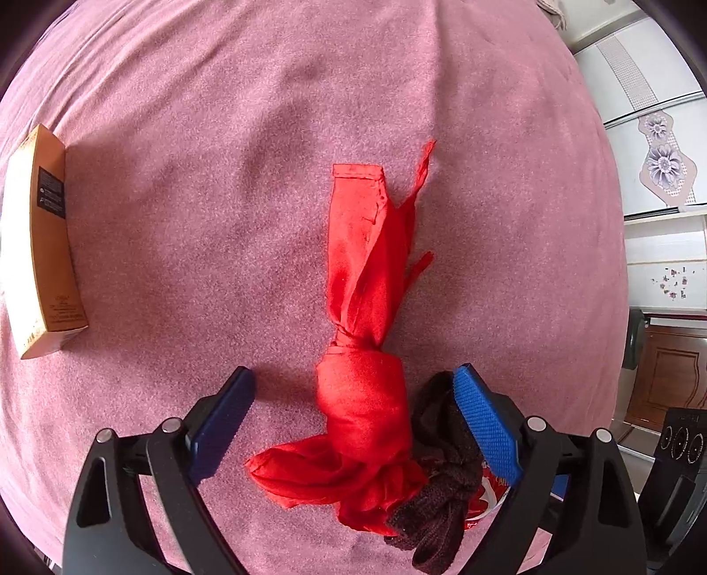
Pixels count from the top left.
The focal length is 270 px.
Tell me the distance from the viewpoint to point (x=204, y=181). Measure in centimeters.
9.9 cm
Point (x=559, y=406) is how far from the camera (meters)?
0.159 m
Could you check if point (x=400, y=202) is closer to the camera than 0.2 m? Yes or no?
yes
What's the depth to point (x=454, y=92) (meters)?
0.128 m
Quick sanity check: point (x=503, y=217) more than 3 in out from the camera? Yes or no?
yes
